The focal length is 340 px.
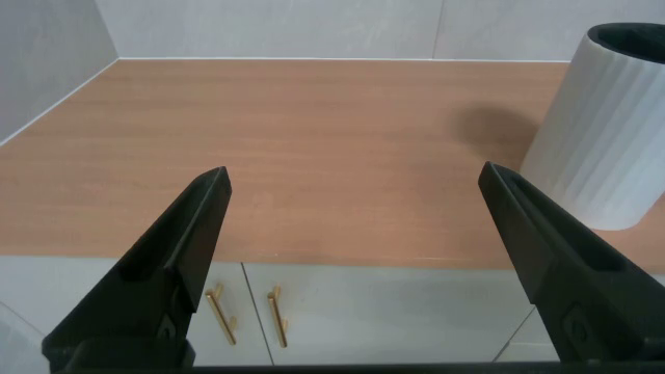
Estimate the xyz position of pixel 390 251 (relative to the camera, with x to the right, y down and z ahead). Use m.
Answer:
(0.069, 0.074, 0.394)

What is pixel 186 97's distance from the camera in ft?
2.24

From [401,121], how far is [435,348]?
1.332ft

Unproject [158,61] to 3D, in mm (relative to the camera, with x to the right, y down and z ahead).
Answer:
(-427, -314, 822)

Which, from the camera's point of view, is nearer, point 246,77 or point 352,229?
point 352,229

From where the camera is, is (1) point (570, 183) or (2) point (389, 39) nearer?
(1) point (570, 183)

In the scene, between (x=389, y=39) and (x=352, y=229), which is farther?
(x=389, y=39)

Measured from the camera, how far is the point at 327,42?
80.2 centimetres

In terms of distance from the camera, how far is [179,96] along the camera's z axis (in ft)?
2.26

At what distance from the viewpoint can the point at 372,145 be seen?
552mm

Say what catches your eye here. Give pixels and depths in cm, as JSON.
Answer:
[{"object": "white holder", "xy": [614, 135], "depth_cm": 33.4}]

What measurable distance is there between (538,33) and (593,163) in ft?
1.85

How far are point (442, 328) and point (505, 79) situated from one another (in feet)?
1.83

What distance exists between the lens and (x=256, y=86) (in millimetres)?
718

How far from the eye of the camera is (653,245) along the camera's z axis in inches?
15.64

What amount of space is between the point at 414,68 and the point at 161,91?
0.56 metres

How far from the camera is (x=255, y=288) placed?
0.43m

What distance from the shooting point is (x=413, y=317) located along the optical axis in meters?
0.48
